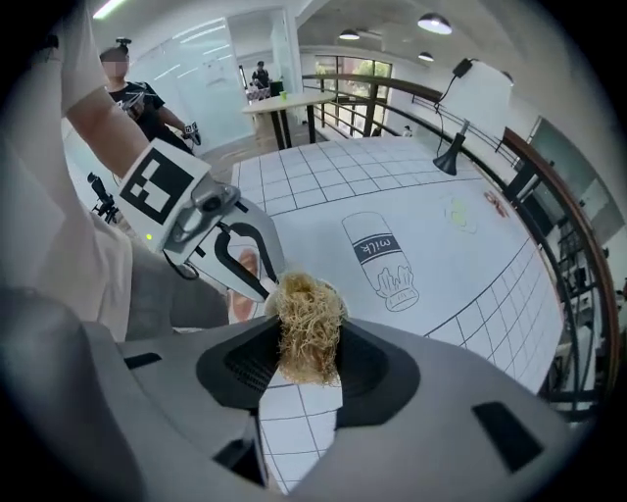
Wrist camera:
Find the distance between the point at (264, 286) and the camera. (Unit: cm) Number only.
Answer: 16.5
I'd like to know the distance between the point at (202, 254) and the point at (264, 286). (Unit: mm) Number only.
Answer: 79
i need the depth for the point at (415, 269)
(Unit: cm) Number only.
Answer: 23.7
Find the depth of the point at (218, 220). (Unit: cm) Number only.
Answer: 14.3
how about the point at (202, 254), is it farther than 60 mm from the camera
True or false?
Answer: True
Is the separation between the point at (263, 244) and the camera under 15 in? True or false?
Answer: True
